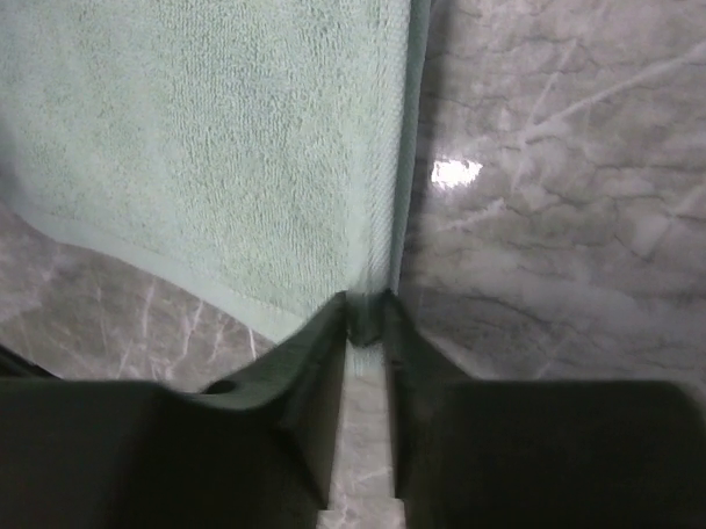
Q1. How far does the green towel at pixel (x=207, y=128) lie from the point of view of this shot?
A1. 6.3 in.

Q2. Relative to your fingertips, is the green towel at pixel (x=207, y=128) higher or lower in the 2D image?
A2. Higher.

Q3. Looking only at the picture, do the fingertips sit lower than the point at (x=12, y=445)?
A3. No.

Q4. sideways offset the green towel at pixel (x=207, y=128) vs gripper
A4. Left 2.2 in.

